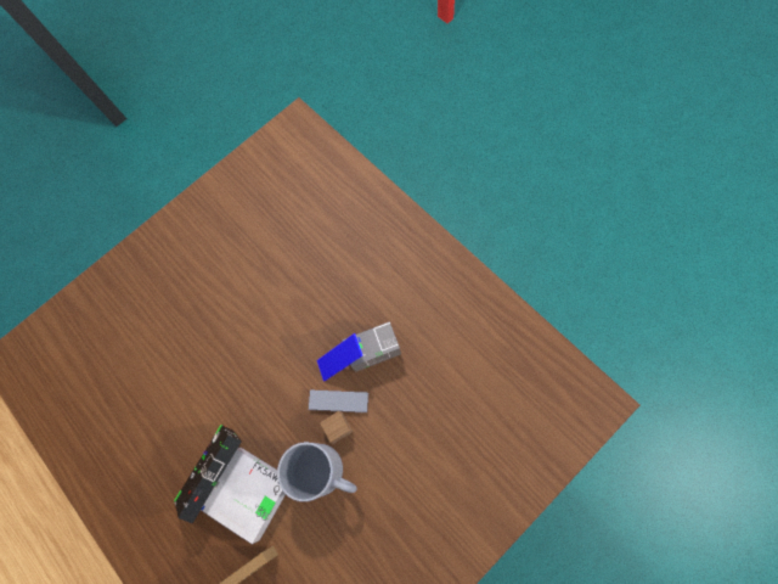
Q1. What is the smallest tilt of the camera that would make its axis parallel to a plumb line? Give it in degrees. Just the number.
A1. 18

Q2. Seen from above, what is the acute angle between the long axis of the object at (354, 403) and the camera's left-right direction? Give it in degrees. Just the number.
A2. 3

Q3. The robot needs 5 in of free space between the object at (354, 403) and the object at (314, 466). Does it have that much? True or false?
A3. false

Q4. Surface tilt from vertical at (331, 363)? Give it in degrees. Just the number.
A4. 46

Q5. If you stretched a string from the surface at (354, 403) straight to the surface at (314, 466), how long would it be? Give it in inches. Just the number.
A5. 5

